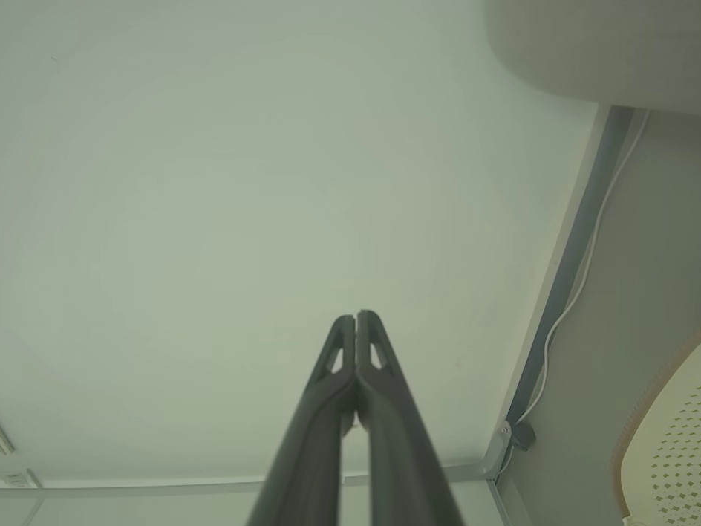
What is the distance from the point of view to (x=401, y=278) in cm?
73.0

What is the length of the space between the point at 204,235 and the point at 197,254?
0.134 feet

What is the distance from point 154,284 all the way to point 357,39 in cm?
54.3

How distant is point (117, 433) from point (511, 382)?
966 millimetres

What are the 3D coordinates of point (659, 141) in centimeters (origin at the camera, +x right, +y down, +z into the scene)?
(47.9, -18.9, 56.8)

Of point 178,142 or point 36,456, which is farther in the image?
point 36,456

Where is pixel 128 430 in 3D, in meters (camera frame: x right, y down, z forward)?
(-0.537, 0.404, 0.854)

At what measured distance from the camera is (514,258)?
28.87 inches

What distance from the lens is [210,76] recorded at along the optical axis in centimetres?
55.3

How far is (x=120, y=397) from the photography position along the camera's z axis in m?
0.806

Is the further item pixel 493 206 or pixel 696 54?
pixel 493 206

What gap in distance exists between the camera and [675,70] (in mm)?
204

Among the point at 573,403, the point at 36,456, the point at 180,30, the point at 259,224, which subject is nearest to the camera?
the point at 180,30

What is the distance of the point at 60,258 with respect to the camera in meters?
0.655

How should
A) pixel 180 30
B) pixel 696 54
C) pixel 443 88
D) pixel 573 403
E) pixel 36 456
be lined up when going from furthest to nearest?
pixel 36 456
pixel 573 403
pixel 443 88
pixel 180 30
pixel 696 54

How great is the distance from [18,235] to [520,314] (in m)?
0.975

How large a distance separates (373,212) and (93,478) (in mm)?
1014

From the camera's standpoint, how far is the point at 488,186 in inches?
26.11

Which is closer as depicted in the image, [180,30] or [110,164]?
[180,30]

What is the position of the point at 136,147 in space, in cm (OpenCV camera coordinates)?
(-33.5, -18.0, 58.5)

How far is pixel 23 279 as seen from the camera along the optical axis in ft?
2.181

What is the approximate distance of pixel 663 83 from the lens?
22.3cm

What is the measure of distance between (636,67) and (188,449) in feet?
3.498
